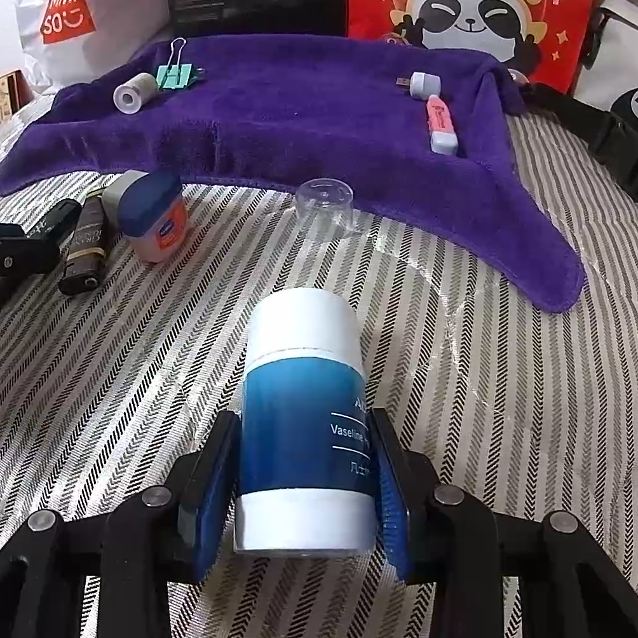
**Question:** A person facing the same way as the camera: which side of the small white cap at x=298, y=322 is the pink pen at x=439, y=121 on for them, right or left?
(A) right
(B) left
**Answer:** (A)

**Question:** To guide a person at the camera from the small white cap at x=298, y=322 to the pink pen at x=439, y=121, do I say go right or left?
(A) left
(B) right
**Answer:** (B)

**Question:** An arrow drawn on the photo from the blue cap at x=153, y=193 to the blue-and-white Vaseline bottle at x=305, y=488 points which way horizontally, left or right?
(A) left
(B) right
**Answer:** (B)

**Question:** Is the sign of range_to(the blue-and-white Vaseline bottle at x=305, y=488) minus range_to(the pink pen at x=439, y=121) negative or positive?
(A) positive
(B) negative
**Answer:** (B)

